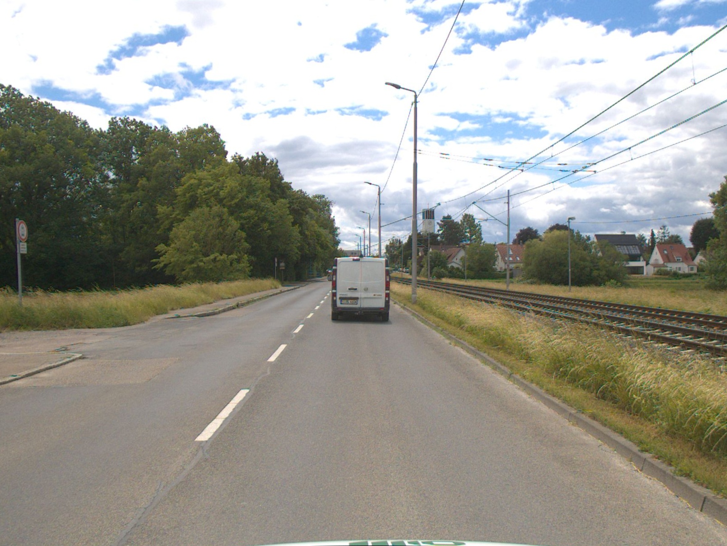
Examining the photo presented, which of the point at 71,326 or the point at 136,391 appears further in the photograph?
the point at 71,326

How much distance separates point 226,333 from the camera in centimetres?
1885

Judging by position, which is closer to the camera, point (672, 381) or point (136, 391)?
point (672, 381)

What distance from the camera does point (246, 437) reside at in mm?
6883

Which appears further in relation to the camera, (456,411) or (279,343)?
(279,343)

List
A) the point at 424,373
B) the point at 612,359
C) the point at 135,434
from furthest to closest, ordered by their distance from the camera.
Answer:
the point at 424,373
the point at 612,359
the point at 135,434

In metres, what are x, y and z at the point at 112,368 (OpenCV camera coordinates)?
(-4.18, 1.52, 12.27)

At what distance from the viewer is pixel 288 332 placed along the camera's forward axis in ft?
60.4

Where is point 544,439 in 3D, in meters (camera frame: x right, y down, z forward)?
(1.70, 1.50, 6.91)

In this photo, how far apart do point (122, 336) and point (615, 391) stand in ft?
47.6

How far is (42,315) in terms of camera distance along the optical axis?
70.0 ft

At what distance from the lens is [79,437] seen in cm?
699

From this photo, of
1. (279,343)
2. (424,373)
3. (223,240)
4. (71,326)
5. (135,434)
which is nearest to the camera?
(135,434)

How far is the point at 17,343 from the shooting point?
57.7 ft

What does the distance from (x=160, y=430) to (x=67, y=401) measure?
252 centimetres

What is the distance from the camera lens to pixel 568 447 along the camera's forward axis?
6.60 m

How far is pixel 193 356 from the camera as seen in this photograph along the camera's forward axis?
1369 centimetres

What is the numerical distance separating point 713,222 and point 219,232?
4468 cm

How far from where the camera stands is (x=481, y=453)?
641 cm

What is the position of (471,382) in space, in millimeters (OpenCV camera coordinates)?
(1555, 1502, 10553)

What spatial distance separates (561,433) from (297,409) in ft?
9.47

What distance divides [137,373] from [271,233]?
2679 inches

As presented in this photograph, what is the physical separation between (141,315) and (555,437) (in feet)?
66.8
